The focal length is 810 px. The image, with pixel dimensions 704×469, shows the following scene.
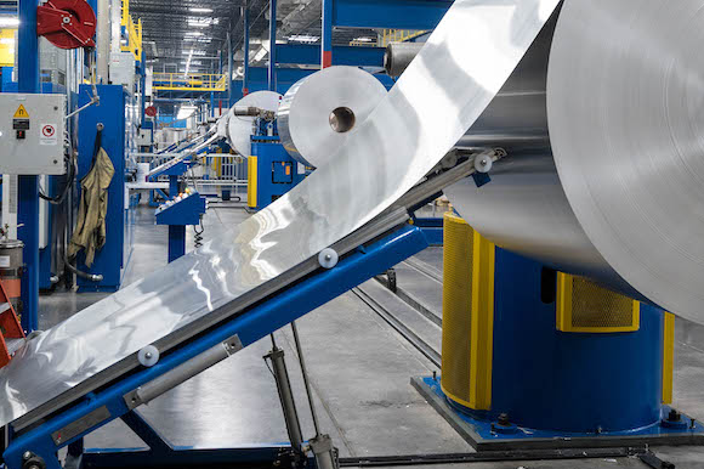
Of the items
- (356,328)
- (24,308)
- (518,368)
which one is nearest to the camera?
(518,368)

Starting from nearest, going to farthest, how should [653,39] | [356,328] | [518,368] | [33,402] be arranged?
[653,39] < [33,402] < [518,368] < [356,328]

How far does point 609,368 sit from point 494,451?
2.94 ft

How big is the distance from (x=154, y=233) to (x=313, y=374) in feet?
32.4

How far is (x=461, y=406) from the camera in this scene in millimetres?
5531

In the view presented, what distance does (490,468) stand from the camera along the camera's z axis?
4.82 m

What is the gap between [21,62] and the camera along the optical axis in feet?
19.5

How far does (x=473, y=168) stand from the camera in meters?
2.18

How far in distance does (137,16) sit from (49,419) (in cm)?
3336

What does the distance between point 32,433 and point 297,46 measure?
19.2 metres

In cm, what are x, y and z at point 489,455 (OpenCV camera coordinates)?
(80, 129, 494)

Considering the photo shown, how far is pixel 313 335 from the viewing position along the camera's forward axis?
7.95 metres

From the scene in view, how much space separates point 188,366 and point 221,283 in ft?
1.19

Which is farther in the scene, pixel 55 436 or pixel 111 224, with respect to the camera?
pixel 111 224

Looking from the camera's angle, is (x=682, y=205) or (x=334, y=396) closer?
(x=682, y=205)

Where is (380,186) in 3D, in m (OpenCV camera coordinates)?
(0.08, -0.14, 2.37)

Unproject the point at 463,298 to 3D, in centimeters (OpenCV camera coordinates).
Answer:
(73, 41, 548)

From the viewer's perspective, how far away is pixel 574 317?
5.01 metres

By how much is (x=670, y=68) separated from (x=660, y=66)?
25mm

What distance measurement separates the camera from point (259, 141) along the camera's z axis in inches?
548

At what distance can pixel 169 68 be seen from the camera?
6211 cm

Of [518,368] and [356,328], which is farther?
[356,328]

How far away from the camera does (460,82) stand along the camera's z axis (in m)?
2.30
